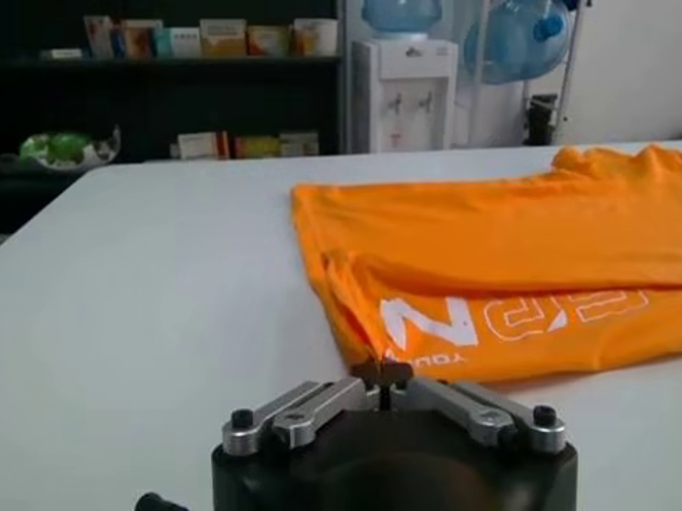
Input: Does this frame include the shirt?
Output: Yep
